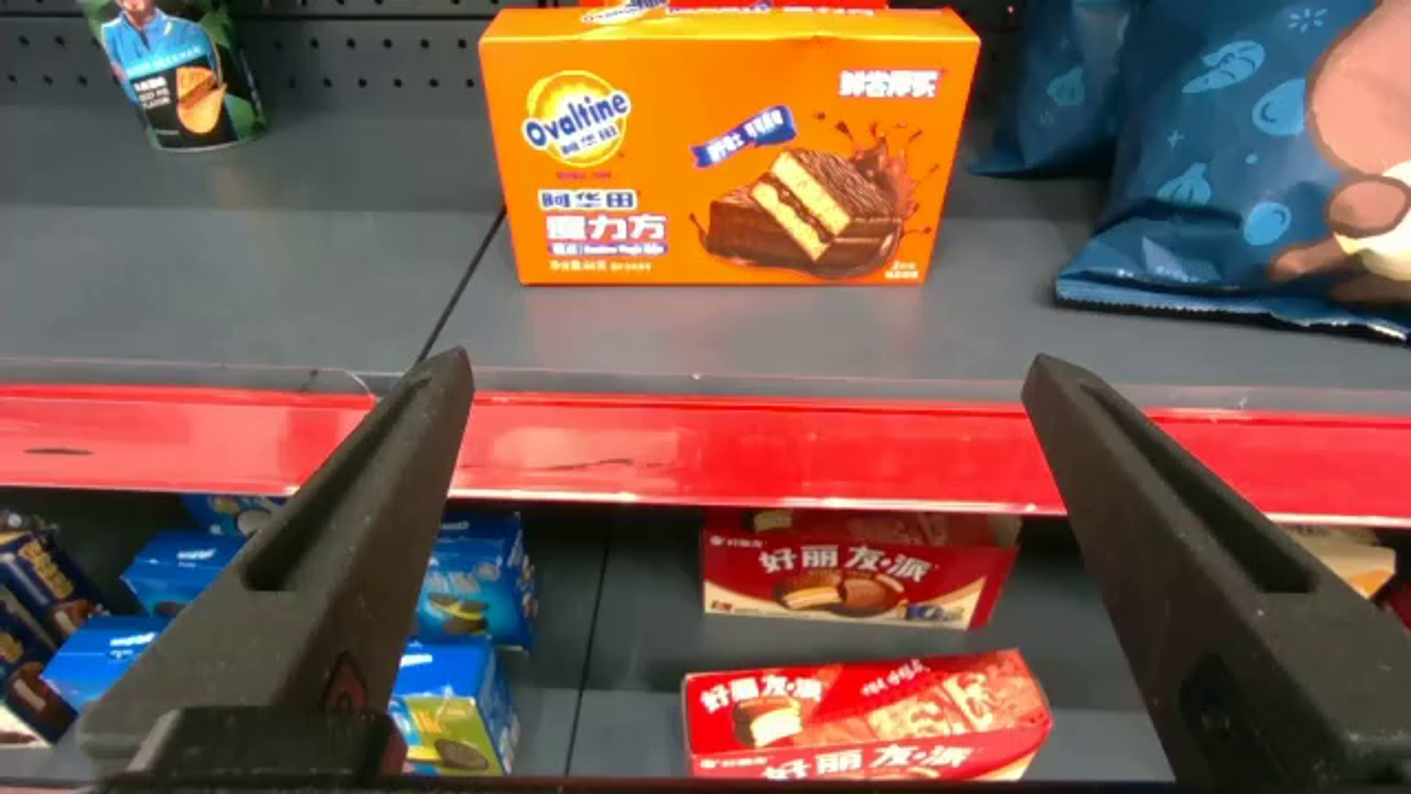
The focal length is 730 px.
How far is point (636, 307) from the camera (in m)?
0.305
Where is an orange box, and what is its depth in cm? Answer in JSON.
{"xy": [728, 144], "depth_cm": 27.9}
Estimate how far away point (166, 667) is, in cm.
6.6
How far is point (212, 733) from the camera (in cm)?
5.9
